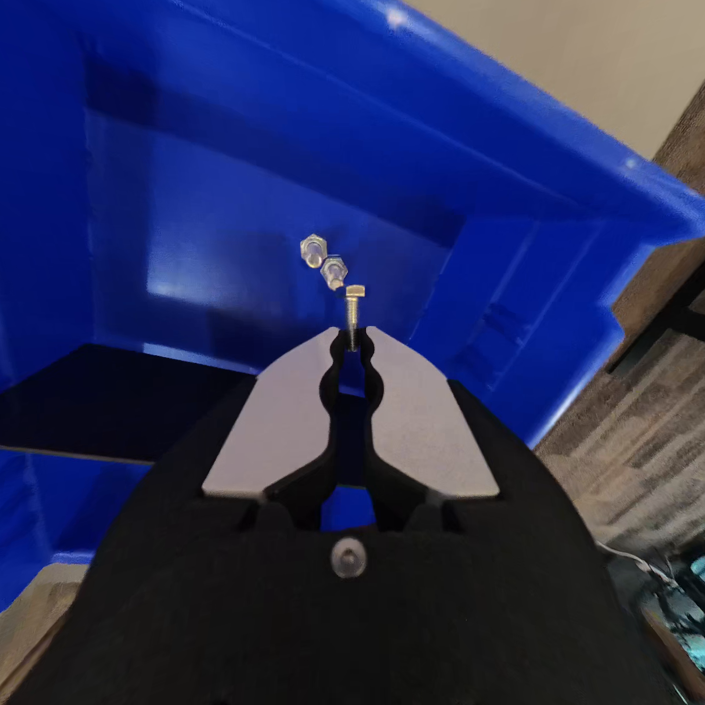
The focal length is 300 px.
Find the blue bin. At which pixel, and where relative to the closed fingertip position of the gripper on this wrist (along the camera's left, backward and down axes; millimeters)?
(534, 236), offset (-75, 23, -38)

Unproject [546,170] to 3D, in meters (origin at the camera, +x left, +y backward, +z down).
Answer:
(-0.054, -0.082, -0.051)

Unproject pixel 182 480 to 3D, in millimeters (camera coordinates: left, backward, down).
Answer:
(37, -65, 28)

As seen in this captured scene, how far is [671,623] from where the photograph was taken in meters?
2.675

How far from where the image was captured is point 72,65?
11.4cm

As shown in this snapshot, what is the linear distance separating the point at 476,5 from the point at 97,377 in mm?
240

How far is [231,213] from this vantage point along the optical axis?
15.0 cm

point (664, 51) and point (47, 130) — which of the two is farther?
point (664, 51)

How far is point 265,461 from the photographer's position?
6.9cm

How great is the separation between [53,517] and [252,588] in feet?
0.743

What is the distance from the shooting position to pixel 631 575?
2.261 metres

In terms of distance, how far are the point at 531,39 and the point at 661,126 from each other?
0.086 m

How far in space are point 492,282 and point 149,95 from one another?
0.555ft

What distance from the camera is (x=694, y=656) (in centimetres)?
270.5

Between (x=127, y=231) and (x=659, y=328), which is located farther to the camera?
(x=659, y=328)

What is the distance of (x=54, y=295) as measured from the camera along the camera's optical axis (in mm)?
137

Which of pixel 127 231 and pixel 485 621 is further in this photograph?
pixel 127 231

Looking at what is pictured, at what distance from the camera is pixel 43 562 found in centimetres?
18.3
